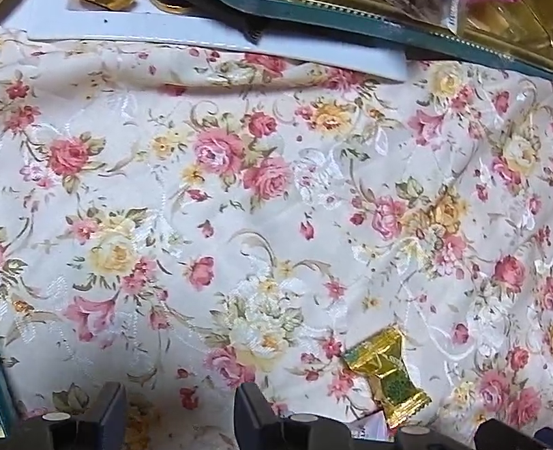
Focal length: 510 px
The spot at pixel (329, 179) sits 0.295 metres from the camera.
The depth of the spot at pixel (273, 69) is 0.281 metres.
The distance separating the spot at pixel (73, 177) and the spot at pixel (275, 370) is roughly 0.148 metres.
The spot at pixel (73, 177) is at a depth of 0.253 metres.
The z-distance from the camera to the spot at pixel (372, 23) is 0.278 metres.
